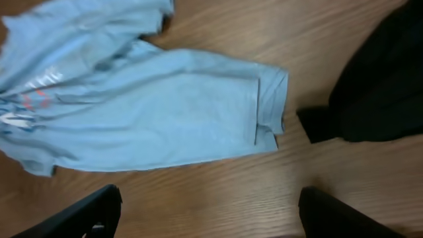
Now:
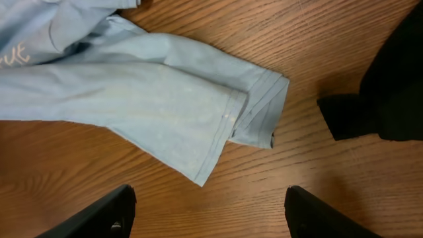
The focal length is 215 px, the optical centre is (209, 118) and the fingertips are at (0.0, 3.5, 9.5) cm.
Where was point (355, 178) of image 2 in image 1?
[329, 177]
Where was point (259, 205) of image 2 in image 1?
[251, 203]
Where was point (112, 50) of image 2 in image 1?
[136, 67]
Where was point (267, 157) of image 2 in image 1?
[258, 159]
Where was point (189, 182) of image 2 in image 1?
[191, 184]
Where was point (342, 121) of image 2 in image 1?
[316, 127]
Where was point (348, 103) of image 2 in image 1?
[320, 113]
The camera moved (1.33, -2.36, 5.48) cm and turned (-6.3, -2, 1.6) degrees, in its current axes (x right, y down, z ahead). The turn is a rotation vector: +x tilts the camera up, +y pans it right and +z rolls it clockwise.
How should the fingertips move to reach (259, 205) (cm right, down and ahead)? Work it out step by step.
Match in image 1: (251, 203)
Lens distortion: small
Corrected for the turn = (251, 203) rotated by (6.3, 2, -1.6) degrees = (259, 176)
Parallax in y = 176 - 205 = -29 px
Pixels from centre = 176 - 118 = 58 px
Depth = (focal length × move down - pixels from centre × move ahead) / parallax = (215 × (-2.36) - 58 × 5.48) / (-29) = (-507.4 - 317.84) / (-29) = -825.24 / (-29) = 28.5 cm
Right of the camera = (x - centre x) × depth / focal length = (259 - 209) × 28.5 / 215 = 6.6 cm
Down from the camera = (y - centre y) × depth / focal length = (205 - 118) × 28.5 / 215 = 11.5 cm
From the fingertips = (right, down, depth) - fingertips = (6.6, 11.5, 28.5) - (0.0, 3.5, 9.5) = (6.6, 8.0, 19.0) cm
Between the fingers? no
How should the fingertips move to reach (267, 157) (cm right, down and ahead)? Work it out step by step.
Match in image 1: (258, 159)
Lens distortion: small
Corrected for the turn = (258, 159) rotated by (6.3, 2, -1.6) degrees = (266, 134)
Parallax in y = 134 - 157 = -23 px
Pixels from centre = 134 - 118 = 16 px
Depth = (focal length × move down - pixels from centre × move ahead) / parallax = (215 × (-2.36) - 16 × 5.48) / (-23) = (-507.4 - 87.68) / (-23) = -595.08 / (-23) = 25.9 cm
Right of the camera = (x - centre x) × depth / focal length = (267 - 209) × 25.9 / 215 = 7.0 cm
Down from the camera = (y - centre y) × depth / focal length = (157 - 118) × 25.9 / 215 = 4.7 cm
From the fingertips = (right, down, depth) - fingertips = (7.0, 4.7, 25.9) - (0.0, 3.5, 9.5) = (7.0, 1.2, 16.4) cm
Between the fingers? no
